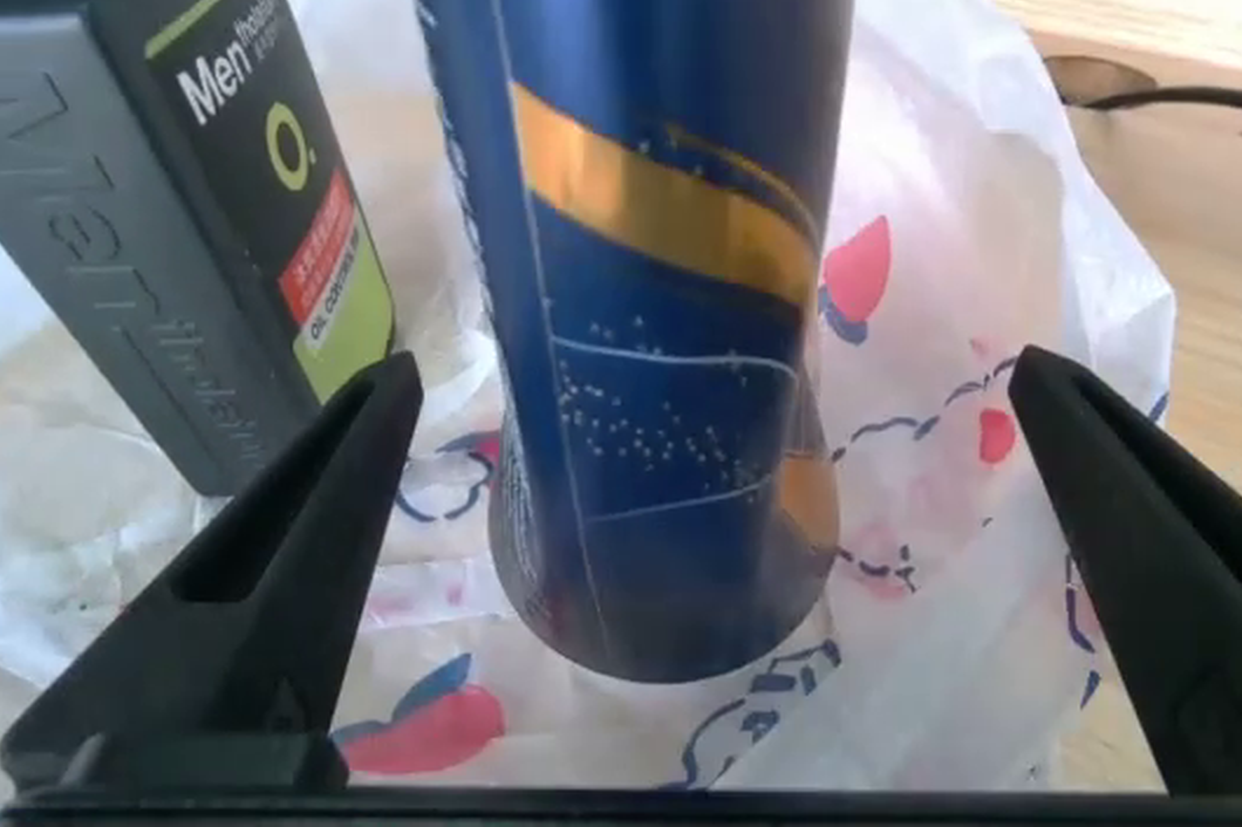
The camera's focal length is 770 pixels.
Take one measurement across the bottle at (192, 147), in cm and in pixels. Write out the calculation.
Physical size ≈ 6.2 cm
Edges: (29, 277), (306, 57)
Size in the image = √((306 - 29)² + (277 - 57)²) = 354 px
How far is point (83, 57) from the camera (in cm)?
10.1
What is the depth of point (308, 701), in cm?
8.1
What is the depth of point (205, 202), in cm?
11.8
